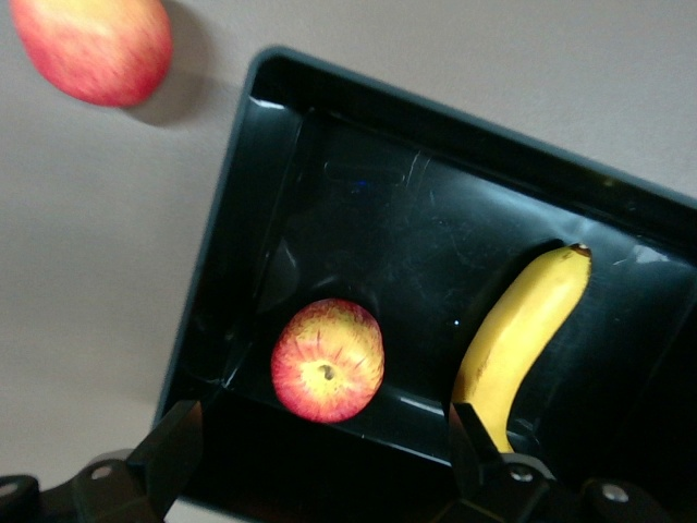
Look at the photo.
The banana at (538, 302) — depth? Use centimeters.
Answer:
26.4 centimeters.
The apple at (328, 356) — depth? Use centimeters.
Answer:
24.8 centimeters.
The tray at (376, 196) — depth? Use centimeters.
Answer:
28.9 centimeters.
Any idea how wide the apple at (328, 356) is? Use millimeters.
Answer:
68 millimeters.
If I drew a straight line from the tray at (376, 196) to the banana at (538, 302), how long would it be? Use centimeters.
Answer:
12.5 centimeters.
